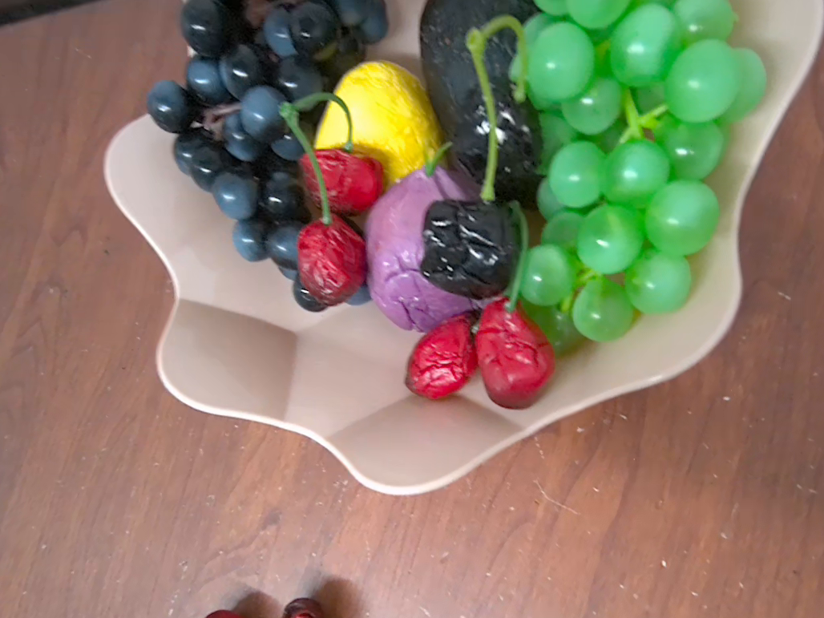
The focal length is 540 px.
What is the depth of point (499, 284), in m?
0.170
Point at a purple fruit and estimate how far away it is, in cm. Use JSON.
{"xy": [403, 268], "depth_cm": 19.3}
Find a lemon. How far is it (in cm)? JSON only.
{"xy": [375, 117], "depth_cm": 20.7}
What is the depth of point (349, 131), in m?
0.208
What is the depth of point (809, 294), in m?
0.205
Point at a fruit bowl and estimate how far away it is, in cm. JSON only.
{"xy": [353, 408], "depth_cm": 20.5}
